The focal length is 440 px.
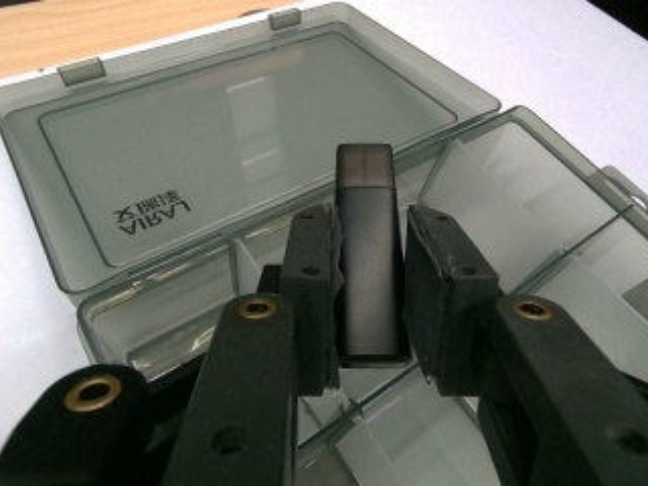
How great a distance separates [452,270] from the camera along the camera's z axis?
7.7 centimetres

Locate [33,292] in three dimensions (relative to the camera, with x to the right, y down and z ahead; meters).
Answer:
(-0.107, 0.018, 0.165)

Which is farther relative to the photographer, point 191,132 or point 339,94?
point 339,94

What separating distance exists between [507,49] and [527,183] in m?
0.146

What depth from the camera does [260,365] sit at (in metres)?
0.061

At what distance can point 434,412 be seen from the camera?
0.157 meters

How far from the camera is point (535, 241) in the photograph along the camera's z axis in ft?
0.527

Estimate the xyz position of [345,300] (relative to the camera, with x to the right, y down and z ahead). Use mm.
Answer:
(4, 12, 91)

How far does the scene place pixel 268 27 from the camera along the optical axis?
0.858ft

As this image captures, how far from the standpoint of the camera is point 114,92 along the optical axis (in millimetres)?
218

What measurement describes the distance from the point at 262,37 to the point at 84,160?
0.418 ft

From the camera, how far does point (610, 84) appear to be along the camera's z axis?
292 mm

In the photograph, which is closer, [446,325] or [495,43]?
[446,325]

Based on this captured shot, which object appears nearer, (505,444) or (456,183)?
(505,444)

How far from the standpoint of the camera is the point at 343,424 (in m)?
0.120

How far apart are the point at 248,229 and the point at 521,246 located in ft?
0.338

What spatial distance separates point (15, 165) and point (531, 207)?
22.2 centimetres

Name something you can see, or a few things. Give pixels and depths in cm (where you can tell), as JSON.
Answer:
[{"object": "small black rectangular stick", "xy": [369, 252], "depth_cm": 9.6}, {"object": "divided tray", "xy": [559, 233]}, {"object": "lid", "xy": [213, 130], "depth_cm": 21.4}]
